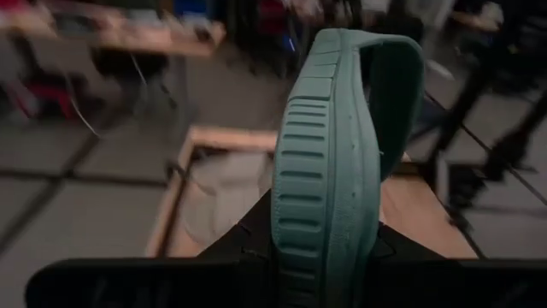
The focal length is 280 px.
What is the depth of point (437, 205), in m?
0.81
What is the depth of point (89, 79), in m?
2.49
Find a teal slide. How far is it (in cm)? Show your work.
Pixel: (344, 133)
Opposite edges: (276, 150), (379, 183)
Span in pixels = √((379 - 276)² + (183 - 150)²) = 108 px
Actual span ≈ 2.6 cm
Depth = focal length · actual span / span in pixels = 280 · 2.6 / 108 = 6.7 cm
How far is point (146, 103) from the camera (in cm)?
274.6
